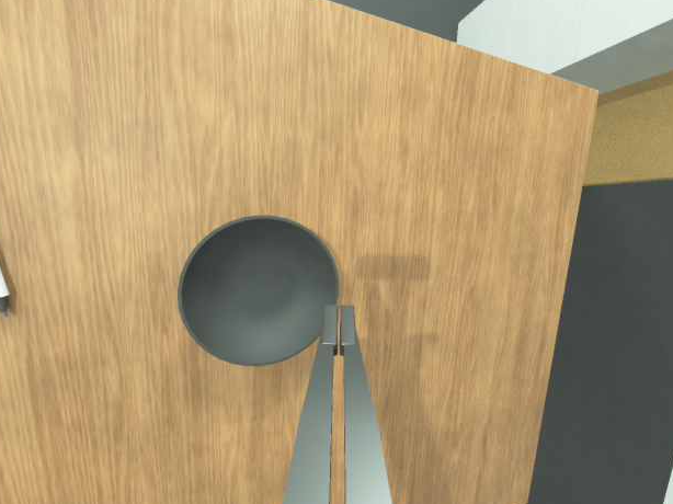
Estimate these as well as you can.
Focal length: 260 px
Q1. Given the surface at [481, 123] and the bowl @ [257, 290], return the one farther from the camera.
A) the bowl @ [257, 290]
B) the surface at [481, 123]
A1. B

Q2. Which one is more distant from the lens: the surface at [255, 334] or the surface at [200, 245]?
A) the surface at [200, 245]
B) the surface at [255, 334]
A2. B

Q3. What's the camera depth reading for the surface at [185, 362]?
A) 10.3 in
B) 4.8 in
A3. A

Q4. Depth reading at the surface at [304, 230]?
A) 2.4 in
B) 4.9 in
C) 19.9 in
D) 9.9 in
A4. D

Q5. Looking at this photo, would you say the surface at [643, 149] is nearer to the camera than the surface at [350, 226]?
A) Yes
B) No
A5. B

